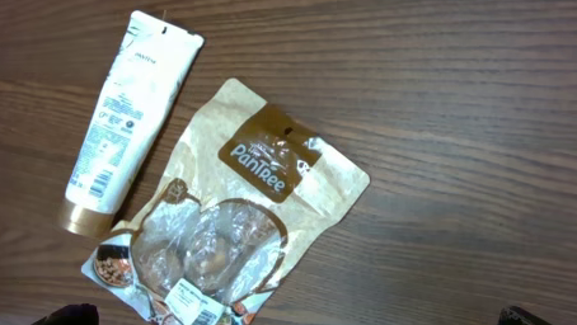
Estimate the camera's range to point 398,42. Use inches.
13.5
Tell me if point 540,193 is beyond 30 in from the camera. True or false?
False
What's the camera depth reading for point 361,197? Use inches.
13.5
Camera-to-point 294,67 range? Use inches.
14.5
